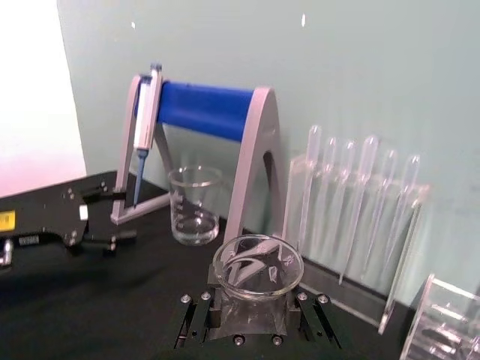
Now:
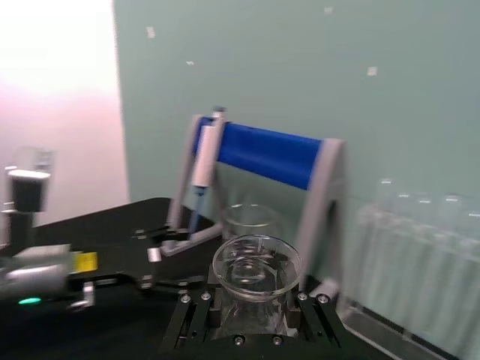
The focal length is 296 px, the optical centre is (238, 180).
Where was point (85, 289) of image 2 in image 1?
[5, 249]
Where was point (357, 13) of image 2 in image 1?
out of view
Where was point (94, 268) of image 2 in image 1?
[13, 226]
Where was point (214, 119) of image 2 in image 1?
[150, 77]
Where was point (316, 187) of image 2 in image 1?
[248, 139]
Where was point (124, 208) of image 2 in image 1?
[78, 181]
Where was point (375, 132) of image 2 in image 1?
[309, 84]
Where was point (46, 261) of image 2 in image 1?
out of view
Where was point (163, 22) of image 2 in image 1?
out of view
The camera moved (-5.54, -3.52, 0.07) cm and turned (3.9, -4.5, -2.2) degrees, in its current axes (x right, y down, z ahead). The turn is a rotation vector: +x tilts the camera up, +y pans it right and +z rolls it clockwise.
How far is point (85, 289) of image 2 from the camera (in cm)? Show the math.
In image 1: (5, 249)
Lens distortion: small
Corrected for the turn = (5, 249) rotated by (-3.9, 4.5, 2.2) degrees = (34, 258)
Disparity in x = 34 - 85 = -51 px
Pixels from centre = 34 - 238 = -204 px
Depth = (focal length * move right - pixels from centre * move ahead) / disparity = (296 * (-5.54) - (-204) * 0.07) / (-51) = (-1639.84 - (-14.28)) / (-51) = -1625.56 / (-51) = 31.9 cm
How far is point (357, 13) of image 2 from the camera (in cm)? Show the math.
In image 1: out of view, so can't triangulate
Estimated depth ≈ 40.3 cm
